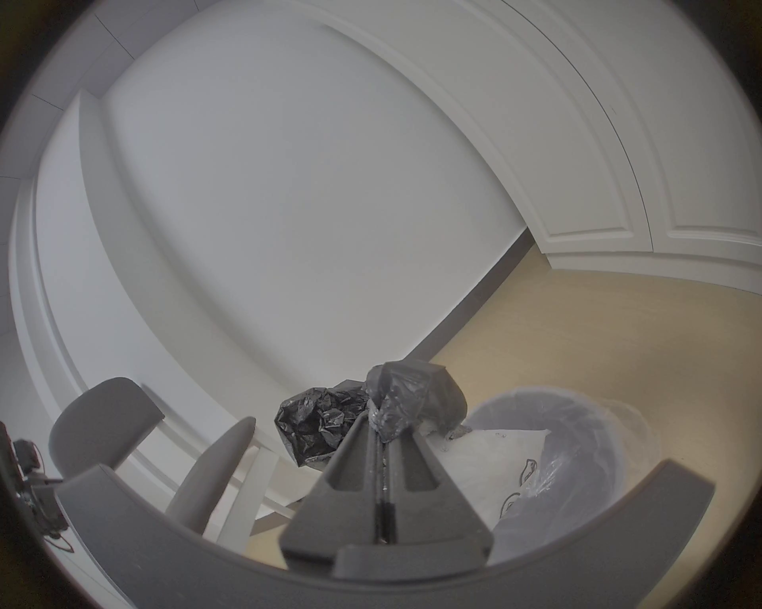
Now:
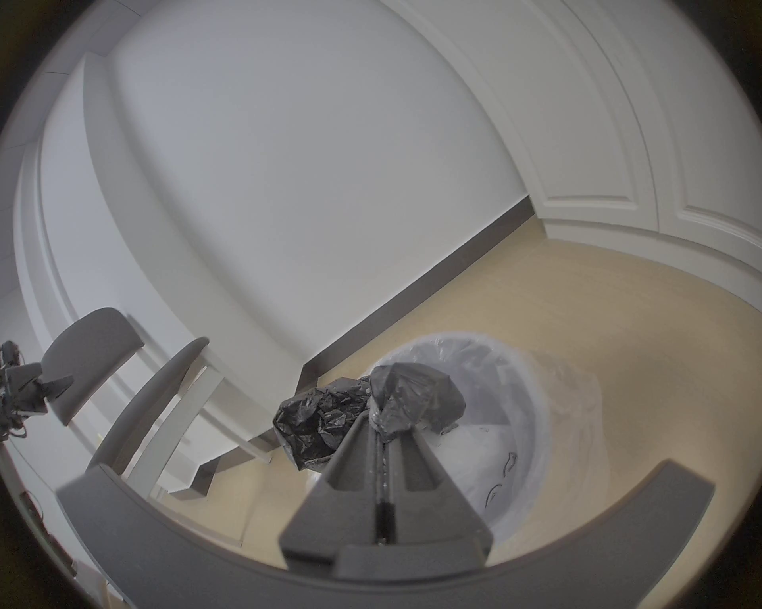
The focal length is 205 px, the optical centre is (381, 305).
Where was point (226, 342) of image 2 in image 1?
[256, 410]
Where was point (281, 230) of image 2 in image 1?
[302, 290]
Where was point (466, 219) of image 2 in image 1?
[475, 262]
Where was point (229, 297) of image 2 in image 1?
[250, 361]
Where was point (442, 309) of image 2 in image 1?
[467, 351]
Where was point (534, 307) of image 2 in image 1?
[556, 339]
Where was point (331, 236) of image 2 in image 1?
[352, 292]
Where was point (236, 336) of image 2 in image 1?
[264, 402]
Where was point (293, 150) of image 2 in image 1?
[308, 209]
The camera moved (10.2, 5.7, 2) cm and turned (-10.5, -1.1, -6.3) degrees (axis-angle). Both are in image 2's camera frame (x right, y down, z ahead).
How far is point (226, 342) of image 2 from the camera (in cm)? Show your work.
In image 1: (256, 410)
Lens distortion: too large to triangulate
Estimated depth ≈ 55.4 cm
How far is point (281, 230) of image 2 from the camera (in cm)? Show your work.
In image 1: (302, 290)
Lens distortion: too large to triangulate
Estimated depth ≈ 65.6 cm
